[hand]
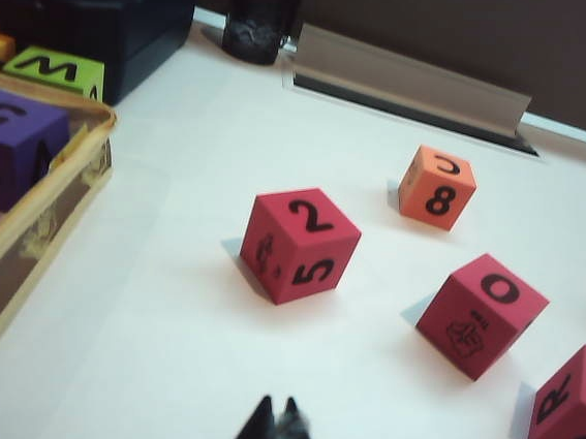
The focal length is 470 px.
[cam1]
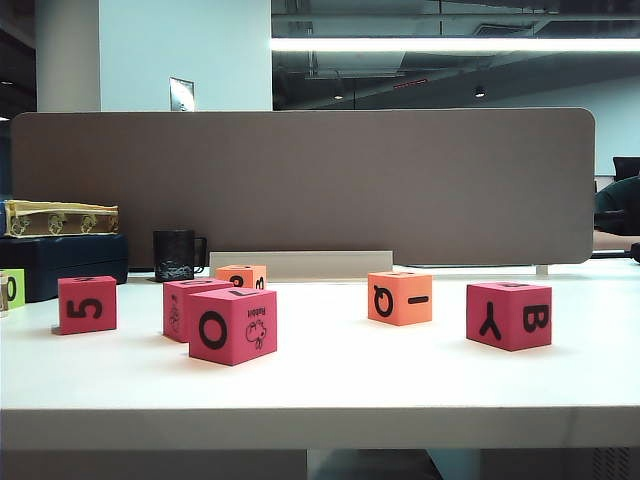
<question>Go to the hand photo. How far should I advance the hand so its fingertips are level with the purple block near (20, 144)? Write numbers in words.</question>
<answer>eighteen centimetres</answer>
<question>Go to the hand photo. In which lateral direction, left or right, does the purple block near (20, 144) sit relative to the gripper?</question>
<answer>left</answer>
